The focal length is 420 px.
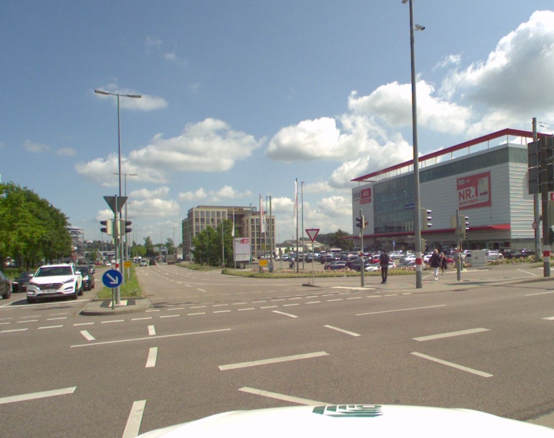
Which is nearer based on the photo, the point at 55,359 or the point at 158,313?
the point at 55,359

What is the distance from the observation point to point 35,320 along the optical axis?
1338 cm

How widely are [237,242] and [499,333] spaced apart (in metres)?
74.7

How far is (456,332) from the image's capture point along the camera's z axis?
6731 mm

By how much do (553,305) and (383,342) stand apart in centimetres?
534

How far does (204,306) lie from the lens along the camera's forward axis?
14.2 metres

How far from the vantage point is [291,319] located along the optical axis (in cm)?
987

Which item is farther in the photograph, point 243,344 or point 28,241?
point 28,241

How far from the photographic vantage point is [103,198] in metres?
17.2

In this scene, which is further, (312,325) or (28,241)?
(28,241)

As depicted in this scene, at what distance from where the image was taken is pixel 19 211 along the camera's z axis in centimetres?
6113

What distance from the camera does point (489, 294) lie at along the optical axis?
1203 cm

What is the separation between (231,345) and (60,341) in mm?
4048

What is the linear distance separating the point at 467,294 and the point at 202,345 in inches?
348

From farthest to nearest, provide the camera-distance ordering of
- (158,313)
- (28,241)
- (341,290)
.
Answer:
1. (28,241)
2. (341,290)
3. (158,313)

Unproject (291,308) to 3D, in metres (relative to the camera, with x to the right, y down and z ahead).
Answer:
(0.50, 2.53, 11.97)

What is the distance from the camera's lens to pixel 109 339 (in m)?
9.09

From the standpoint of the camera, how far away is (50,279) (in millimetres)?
20091

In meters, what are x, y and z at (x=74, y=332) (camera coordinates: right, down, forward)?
(-4.54, 2.61, 10.46)

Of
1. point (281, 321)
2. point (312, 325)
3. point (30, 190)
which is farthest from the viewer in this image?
point (30, 190)

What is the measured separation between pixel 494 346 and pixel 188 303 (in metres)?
12.0

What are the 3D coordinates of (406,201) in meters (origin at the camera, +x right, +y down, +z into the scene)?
(5.43, -0.71, 16.78)

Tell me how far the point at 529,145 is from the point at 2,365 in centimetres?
2046
